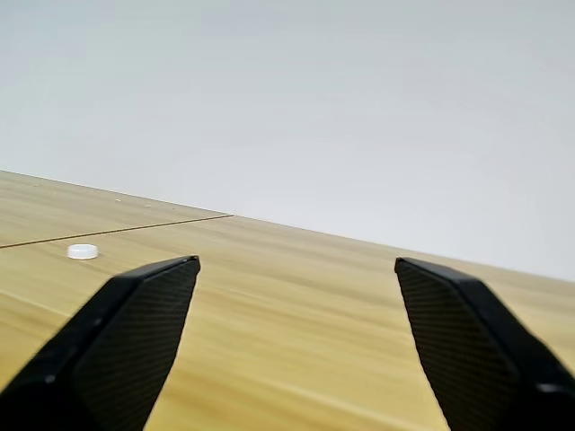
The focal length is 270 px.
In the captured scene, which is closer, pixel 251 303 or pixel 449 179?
pixel 251 303

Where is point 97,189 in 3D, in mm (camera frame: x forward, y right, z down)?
(703, -496, -108)

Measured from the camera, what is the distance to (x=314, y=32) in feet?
1.66

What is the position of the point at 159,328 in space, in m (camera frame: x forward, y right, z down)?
(0.074, -0.035, 0.026)

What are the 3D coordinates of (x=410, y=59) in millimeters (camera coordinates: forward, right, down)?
(478, 211, -302)

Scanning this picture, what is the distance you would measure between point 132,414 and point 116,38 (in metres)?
0.80

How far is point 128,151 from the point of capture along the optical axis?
0.65 m

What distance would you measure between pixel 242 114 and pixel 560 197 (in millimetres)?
622

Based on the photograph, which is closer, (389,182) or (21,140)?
(389,182)

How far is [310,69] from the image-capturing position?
519 mm

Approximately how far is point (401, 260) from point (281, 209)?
1.721ft

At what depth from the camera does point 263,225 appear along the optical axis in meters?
0.61

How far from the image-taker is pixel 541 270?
0.52 m

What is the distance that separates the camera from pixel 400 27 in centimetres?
47.2

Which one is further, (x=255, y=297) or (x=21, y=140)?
(x=21, y=140)

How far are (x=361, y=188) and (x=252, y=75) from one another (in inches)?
12.38

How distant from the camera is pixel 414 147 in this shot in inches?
20.31

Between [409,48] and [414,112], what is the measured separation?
0.11 meters

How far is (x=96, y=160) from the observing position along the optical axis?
68.5 centimetres

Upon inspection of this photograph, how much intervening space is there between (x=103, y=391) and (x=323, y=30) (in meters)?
0.61

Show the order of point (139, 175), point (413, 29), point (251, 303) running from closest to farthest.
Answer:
point (251, 303)
point (413, 29)
point (139, 175)

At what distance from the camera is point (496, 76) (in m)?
0.46

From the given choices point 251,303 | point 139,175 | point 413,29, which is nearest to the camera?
point 251,303
